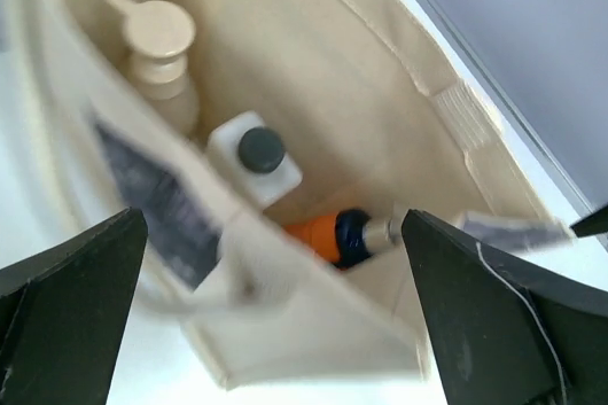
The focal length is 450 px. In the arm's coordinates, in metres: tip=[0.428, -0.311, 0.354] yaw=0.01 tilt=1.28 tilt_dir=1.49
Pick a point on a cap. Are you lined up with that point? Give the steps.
Cap: pixel (262, 152)
Going straight down, the gripper lands at: (190, 300)
Gap right in the picture ≈ 0.035 m
Gap up in the picture ≈ 0.103 m
Picture right, in the arm's axes = (cos(yaw), sin(yaw)) = (cos(0.01), sin(0.01)) = (1.000, 0.010)
Picture up, in the arm's axes = (-sin(yaw), cos(yaw)) = (-0.010, 1.000)
Move = gap right · picture right + gap up · picture up = 0.035 · (1.000, 0.010) + 0.103 · (-0.010, 1.000) = (0.034, 0.103) m
Target = tip + move = (0.428, -0.311) + (0.034, 0.103) = (0.462, -0.208) m
Length of the move = √(0.034² + 0.103²) = 0.108 m
Lined up (within 0.02 m)? 0.108 ≥ 0.02, so no
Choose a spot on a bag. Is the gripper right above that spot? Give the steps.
Bag: pixel (308, 45)
Going straight down, the gripper lands at: (190, 300)
Gap right in the picture ≈ 0.049 m
Gap up in the picture ≈ 0.156 m
Picture right, in the arm's axes = (cos(yaw), sin(yaw)) = (cos(0.01), sin(0.01)) = (1.000, 0.010)
Picture up, in the arm's axes = (-sin(yaw), cos(yaw)) = (-0.010, 1.000)
Move = gap right · picture right + gap up · picture up = 0.049 · (1.000, 0.010) + 0.156 · (-0.010, 1.000) = (0.047, 0.156) m
Target = tip + move = (0.428, -0.311) + (0.047, 0.156) = (0.475, -0.155) m
Length of the move = √(0.047² + 0.156²) = 0.163 m
Lined up (within 0.02 m)? 0.163 ≥ 0.02, so no
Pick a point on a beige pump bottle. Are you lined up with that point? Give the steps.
Beige pump bottle: pixel (160, 31)
Going straight down, the gripper lands at: (190, 300)
Gap right in the picture ≈ -0.050 m
Gap up in the picture ≈ 0.168 m
Picture right, in the arm's axes = (cos(yaw), sin(yaw)) = (cos(0.01), sin(0.01)) = (1.000, 0.010)
Picture up, in the arm's axes = (-sin(yaw), cos(yaw)) = (-0.010, 1.000)
Move = gap right · picture right + gap up · picture up = -0.050 · (1.000, 0.010) + 0.168 · (-0.010, 1.000) = (-0.052, 0.168) m
Target = tip + move = (0.428, -0.311) + (-0.052, 0.168) = (0.376, -0.143) m
Length of the move = √((-0.052)² + 0.168²) = 0.176 m
Lined up (within 0.02 m)? 0.176 ≥ 0.02, so no
